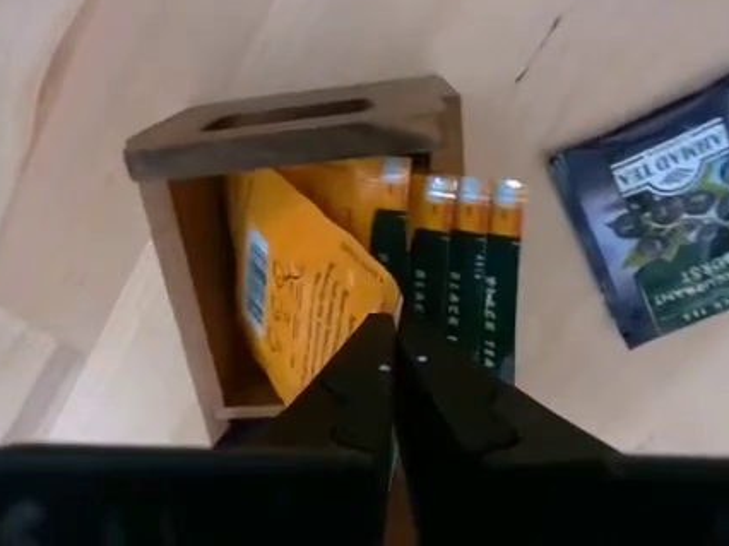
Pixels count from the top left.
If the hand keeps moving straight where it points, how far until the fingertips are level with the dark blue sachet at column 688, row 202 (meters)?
About 0.070 meters
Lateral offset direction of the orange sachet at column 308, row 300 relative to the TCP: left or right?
Left
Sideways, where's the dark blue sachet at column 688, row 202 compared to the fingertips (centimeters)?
Right by 10.2 centimeters
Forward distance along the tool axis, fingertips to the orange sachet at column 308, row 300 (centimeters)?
About 1.3 centimeters
